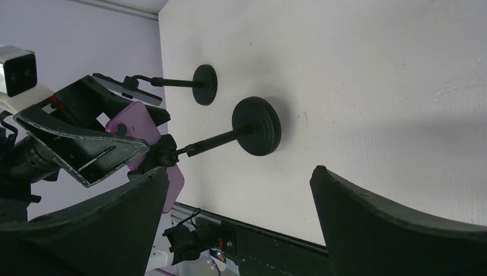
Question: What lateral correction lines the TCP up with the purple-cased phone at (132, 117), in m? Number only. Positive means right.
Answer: -0.13

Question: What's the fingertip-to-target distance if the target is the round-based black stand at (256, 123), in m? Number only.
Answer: 0.30

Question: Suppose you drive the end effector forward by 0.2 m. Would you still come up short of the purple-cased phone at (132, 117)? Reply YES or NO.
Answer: NO.

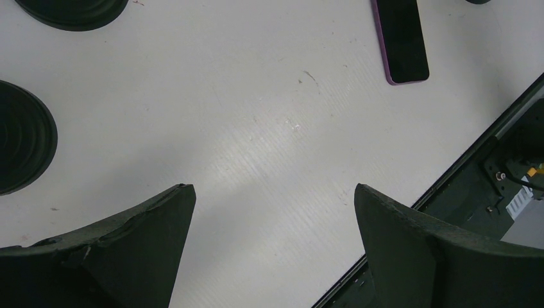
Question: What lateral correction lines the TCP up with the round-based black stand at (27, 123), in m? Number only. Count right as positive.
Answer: -0.24

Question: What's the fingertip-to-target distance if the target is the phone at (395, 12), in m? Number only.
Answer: 0.38

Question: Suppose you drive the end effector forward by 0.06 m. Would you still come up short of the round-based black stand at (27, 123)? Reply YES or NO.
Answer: YES.

